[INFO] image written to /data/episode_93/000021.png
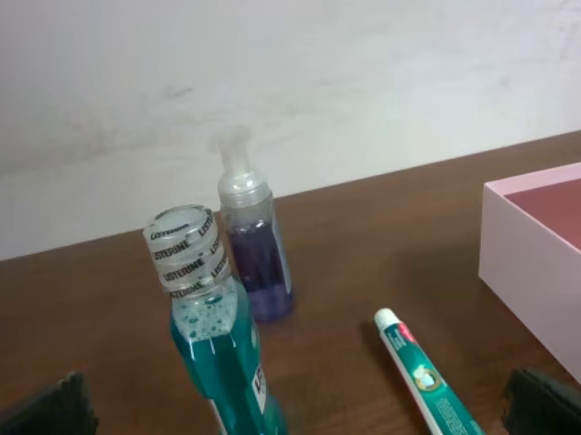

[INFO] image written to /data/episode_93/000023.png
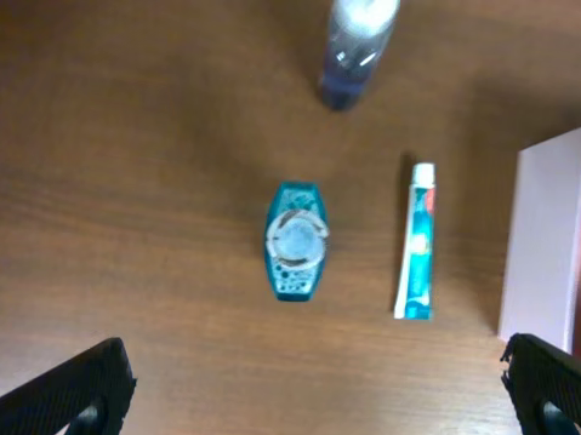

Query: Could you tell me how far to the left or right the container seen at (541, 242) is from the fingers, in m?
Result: 0.189 metres right
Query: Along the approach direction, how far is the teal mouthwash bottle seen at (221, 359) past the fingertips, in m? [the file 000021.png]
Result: 0.072 metres
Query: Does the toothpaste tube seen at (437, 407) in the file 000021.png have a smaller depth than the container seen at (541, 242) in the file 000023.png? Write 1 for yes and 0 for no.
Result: 1
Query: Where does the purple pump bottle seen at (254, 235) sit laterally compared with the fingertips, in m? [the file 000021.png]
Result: 0.041 metres left
